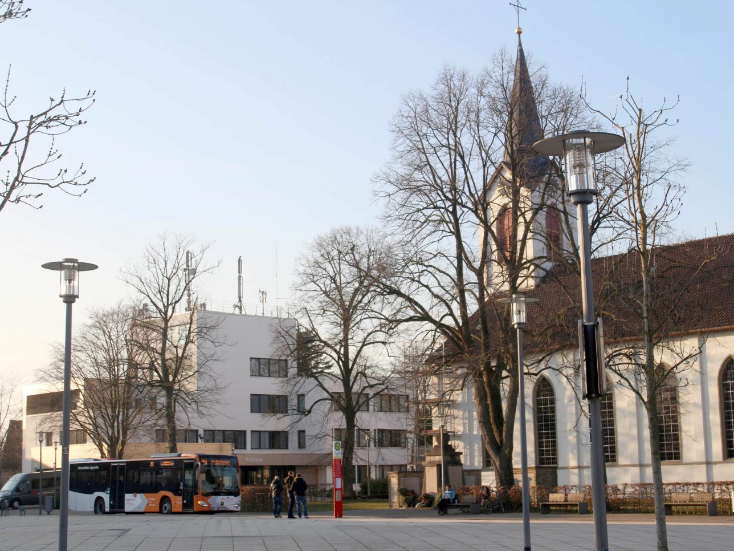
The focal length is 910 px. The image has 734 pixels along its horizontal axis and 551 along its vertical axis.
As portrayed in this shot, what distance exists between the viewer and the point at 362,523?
30.1 metres

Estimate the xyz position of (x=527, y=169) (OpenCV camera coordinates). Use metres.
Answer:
(6.79, -4.49, 38.40)

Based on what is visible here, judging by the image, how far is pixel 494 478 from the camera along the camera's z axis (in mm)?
52220

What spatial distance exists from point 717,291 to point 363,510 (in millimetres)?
20146

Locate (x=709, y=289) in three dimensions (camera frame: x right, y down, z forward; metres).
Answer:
(16.57, 0.68, 44.21)

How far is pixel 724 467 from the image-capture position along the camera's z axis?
136ft

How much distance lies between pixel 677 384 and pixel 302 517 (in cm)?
1717

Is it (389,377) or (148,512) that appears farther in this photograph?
(389,377)

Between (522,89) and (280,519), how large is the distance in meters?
20.6

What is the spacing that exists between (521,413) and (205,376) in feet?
173

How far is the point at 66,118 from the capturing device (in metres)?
14.4

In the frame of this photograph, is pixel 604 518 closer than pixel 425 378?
Yes

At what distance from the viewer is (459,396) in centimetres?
5510

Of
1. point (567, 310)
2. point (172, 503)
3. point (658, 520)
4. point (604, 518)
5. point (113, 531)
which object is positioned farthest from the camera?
point (172, 503)

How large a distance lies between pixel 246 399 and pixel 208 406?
8.02 metres

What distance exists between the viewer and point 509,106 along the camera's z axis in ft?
125

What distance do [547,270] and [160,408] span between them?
29288mm

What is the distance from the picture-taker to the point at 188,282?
54.1m

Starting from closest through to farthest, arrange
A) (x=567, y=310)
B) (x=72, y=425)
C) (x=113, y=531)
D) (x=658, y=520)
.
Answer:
(x=658, y=520)
(x=113, y=531)
(x=567, y=310)
(x=72, y=425)

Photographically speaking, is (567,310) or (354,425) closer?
(567,310)

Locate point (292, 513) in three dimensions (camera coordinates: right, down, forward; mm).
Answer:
(-2974, 9443, 35956)

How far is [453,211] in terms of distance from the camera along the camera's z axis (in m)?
39.3

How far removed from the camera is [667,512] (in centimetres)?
3648
